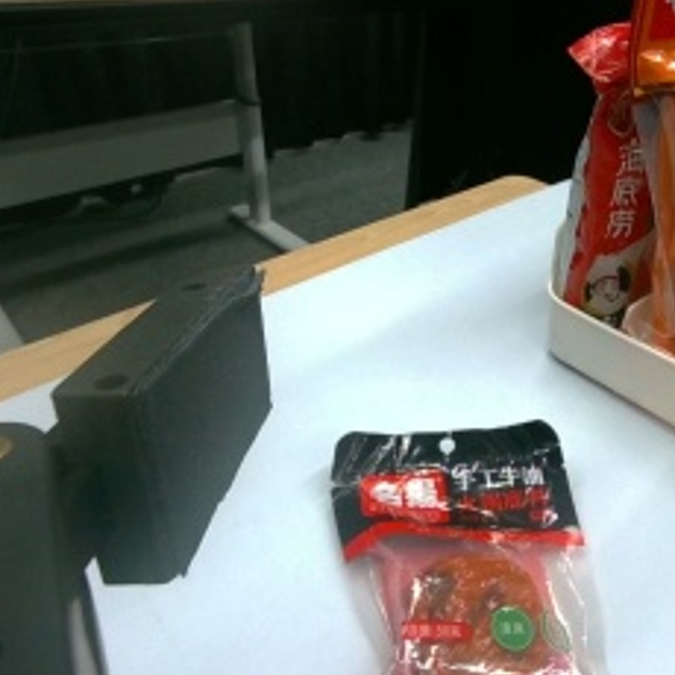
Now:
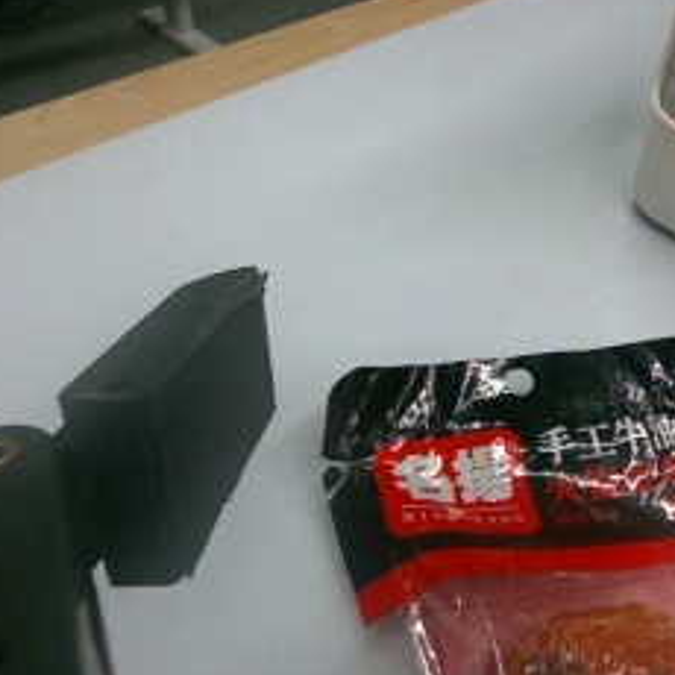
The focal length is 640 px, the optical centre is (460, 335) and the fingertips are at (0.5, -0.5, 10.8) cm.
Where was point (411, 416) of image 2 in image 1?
[382, 461]
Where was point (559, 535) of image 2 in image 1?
[459, 524]
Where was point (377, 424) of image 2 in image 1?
[362, 464]
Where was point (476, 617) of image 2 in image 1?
[405, 558]
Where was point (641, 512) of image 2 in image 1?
[511, 517]
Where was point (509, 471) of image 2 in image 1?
[436, 492]
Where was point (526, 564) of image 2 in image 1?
[438, 537]
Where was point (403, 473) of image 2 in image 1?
[375, 491]
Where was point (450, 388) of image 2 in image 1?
[407, 447]
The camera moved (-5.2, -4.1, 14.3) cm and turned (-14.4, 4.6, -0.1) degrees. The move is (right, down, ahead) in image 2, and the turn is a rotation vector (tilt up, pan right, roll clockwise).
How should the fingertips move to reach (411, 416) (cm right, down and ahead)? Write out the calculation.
Match in image 1: (382, 461)
Lens distortion: small
With the camera's turn undone = (382, 461) rotated by (14.4, -4.6, 0.1) degrees = (331, 299)
Disparity in y = 299 - 416 = -117 px
Pixels from centre = 299 - 335 = -36 px
Depth = (focal length × move down - pixels from centre × move ahead) / disparity = (640 × (-4.1) - (-36) × 14.3) / (-117) = (-2624 - (-514.8)) / (-117) = -2109.2 / (-117) = 18.0 cm
Right of the camera = (x - centre x) × depth / focal length = (411 - 460) × 18.0 / 640 = -1.4 cm
Down from the camera = (y - centre y) × depth / focal length = (416 - 335) × 18.0 / 640 = 2.3 cm
Offset = (right, down, depth) - fingertips = (-1.4, 2.3, 18.0) - (0.5, -0.5, 10.8) = (-1.9, 2.8, 7.2) cm
Is that point where the fingertips would close? no
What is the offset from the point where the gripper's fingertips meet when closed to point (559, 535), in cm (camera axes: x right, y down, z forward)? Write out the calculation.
Match in image 1: (459, 524)
Lens distortion: small
With the camera's turn undone = (459, 524) rotated by (14.4, -4.6, 0.1) degrees = (408, 358)
Disparity in y = 358 - 535 = -177 px
Pixels from centre = 358 - 335 = 23 px
Depth = (focal length × move down - pixels from centre × move ahead) / disparity = (640 × (-4.1) - 23 × 14.3) / (-177) = (-2624 - 328.9) / (-177) = -2952.9 / (-177) = 16.7 cm
Right of the camera = (x - centre x) × depth / focal length = (559 - 460) × 16.7 / 640 = 2.6 cm
Down from the camera = (y - centre y) × depth / focal length = (535 - 335) × 16.7 / 640 = 5.2 cm
Offset = (right, down, depth) - fingertips = (2.6, 5.2, 16.7) - (0.5, -0.5, 10.8) = (2.1, 5.7, 5.9) cm
Is that point where the fingertips would close? no
